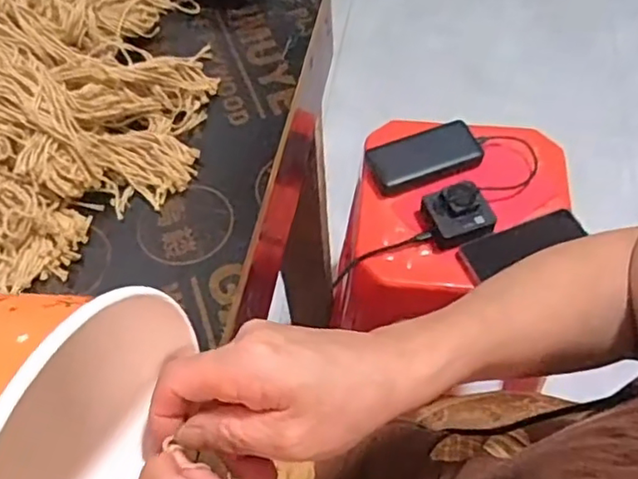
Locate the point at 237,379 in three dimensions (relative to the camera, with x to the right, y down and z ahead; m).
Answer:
(-0.037, 0.063, 0.268)

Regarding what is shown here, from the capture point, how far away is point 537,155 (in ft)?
2.812

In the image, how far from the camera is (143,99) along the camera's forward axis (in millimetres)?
428

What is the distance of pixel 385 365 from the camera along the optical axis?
11.38 inches

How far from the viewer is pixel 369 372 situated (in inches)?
11.15

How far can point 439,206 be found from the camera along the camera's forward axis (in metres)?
0.770

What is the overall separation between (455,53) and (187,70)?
1369mm

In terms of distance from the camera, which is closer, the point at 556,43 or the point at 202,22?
the point at 202,22

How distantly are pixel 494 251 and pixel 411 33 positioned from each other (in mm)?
1056

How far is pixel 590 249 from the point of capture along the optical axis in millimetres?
382

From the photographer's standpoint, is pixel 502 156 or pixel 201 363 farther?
pixel 502 156

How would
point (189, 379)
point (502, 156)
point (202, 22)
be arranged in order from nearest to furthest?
1. point (189, 379)
2. point (202, 22)
3. point (502, 156)

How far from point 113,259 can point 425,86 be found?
57.28 inches

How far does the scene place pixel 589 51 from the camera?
1.828m

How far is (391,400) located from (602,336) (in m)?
0.157

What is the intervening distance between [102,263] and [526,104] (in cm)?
166.3

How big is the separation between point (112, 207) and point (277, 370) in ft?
0.641

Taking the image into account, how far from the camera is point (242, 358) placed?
27.2 centimetres

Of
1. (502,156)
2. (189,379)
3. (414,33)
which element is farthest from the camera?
(414,33)

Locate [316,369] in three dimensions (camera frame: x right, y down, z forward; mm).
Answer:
(-1, 60, 276)

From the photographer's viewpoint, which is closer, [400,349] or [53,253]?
[400,349]

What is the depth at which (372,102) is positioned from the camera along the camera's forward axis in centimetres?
159.0

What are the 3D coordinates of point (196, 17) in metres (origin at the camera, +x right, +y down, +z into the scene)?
(-0.104, -0.188, 0.503)
